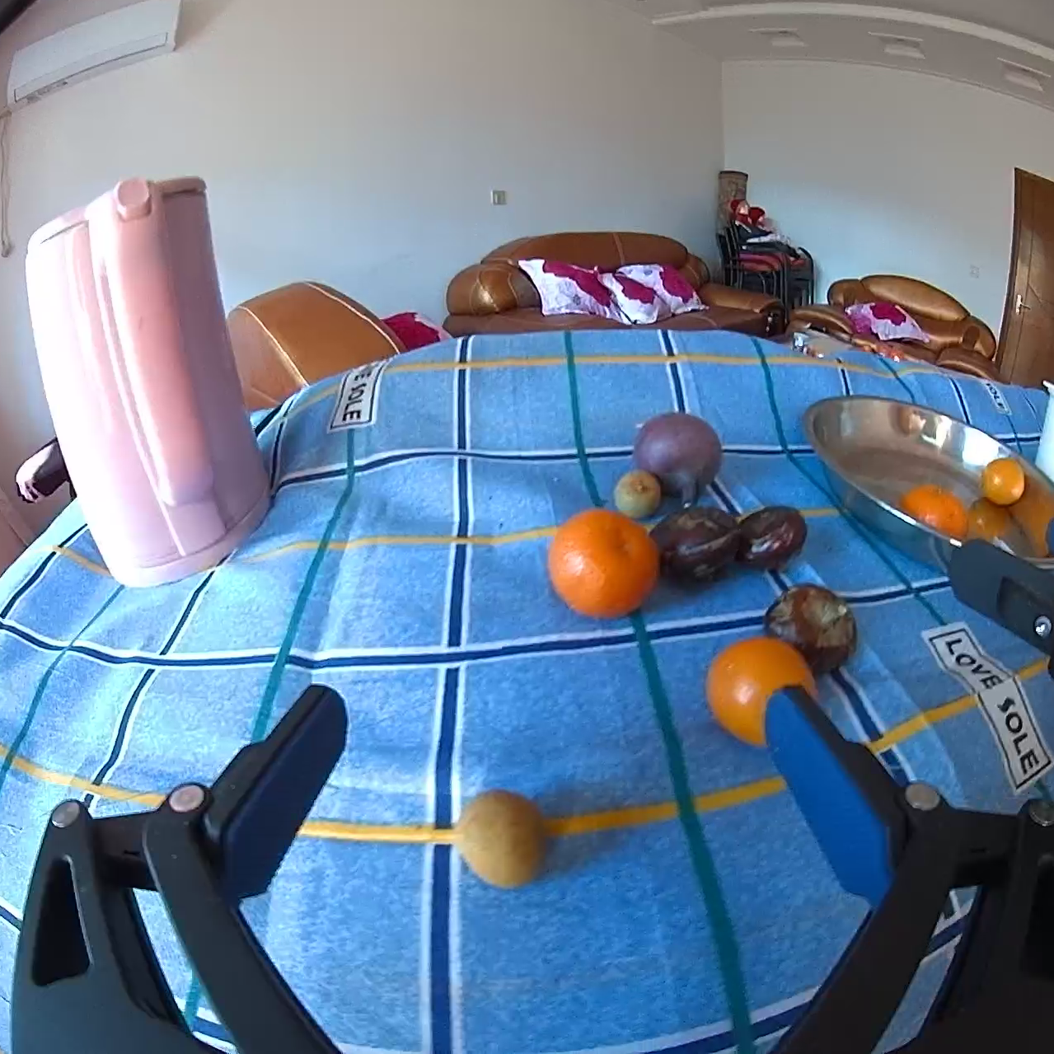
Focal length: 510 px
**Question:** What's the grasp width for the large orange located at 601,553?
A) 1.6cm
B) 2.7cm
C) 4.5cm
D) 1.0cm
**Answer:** C

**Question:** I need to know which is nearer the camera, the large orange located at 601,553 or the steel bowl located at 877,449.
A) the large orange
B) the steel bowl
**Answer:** A

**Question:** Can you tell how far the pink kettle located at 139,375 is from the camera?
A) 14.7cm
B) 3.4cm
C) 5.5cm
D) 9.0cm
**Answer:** A

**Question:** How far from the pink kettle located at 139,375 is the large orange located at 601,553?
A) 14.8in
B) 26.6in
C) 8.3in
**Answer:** C

